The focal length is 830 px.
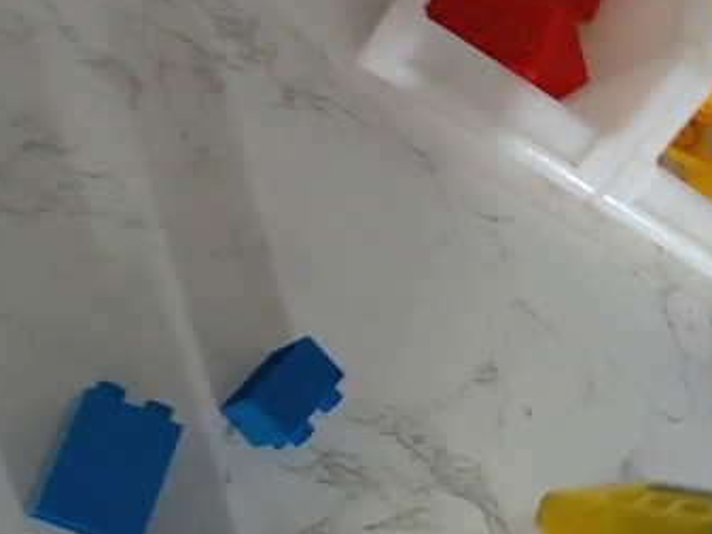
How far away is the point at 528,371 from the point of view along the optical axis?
0.361 meters

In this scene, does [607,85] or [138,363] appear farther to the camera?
[607,85]

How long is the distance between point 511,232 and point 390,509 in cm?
13.8

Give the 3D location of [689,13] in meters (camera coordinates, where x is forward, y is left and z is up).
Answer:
(0.353, -0.139, 0.105)

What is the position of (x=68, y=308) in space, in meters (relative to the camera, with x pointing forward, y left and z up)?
(0.275, 0.097, -0.014)

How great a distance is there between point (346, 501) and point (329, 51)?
186mm

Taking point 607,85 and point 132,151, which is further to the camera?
point 607,85

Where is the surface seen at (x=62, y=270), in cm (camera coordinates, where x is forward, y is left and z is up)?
(27.8, 10.0, -0.1)

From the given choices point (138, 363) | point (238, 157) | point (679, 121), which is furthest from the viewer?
point (679, 121)

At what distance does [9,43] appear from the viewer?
29.0 centimetres

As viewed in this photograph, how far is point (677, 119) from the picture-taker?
0.350 metres

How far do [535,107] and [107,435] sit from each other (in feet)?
0.701

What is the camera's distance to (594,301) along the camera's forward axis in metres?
0.391

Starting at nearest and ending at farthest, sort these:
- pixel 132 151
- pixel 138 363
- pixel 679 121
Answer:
pixel 138 363
pixel 132 151
pixel 679 121

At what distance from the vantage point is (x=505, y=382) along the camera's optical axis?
35.4 centimetres

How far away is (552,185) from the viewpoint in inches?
15.67

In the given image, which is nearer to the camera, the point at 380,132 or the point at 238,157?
the point at 238,157

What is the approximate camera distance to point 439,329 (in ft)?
1.133

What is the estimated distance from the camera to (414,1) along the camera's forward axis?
318 millimetres

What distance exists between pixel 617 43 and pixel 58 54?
24.4cm

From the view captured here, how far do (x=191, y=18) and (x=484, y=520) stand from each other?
23.1cm

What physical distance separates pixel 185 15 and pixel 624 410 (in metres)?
0.257

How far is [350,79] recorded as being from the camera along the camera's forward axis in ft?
1.174
